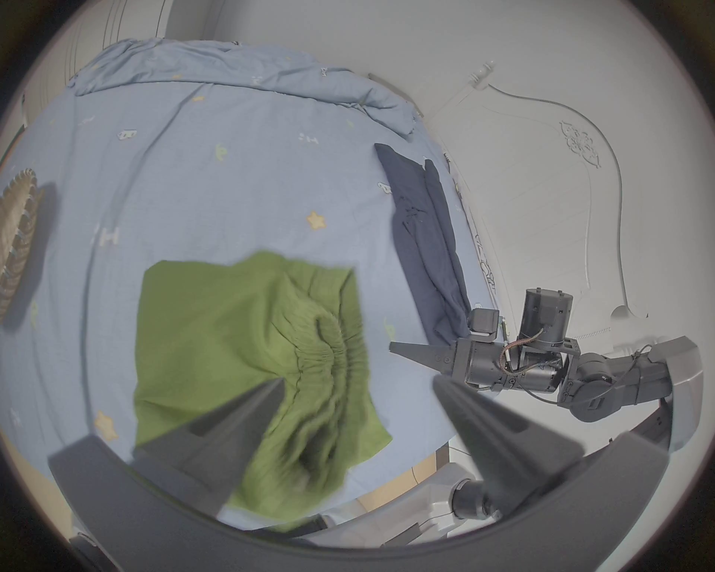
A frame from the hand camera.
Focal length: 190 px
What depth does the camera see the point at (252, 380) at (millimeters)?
about 197 mm
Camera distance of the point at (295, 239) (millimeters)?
about 288 mm
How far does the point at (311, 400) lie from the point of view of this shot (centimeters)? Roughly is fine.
about 22 cm
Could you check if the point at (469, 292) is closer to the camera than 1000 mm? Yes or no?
yes
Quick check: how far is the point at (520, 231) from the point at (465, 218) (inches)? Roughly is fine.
about 9 in
